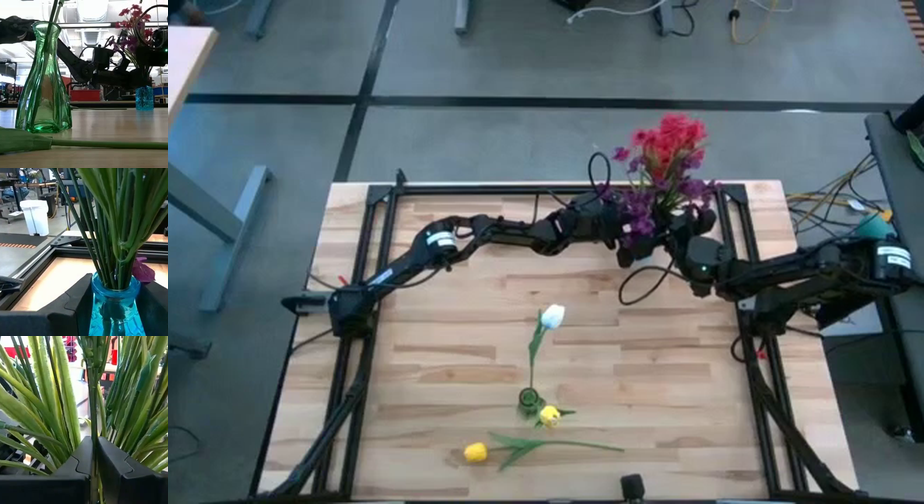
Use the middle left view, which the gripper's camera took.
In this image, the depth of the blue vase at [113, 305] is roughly 86 mm.
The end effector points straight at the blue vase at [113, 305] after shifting 2 mm left and 2 mm down.
